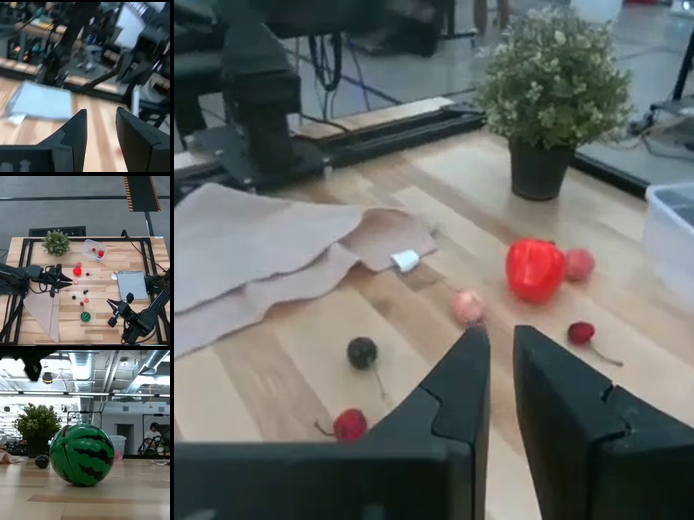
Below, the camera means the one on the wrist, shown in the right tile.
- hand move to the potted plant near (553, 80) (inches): 3.6 to the right; 2.5 up; 16.6 forward
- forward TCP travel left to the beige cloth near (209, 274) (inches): 12.8
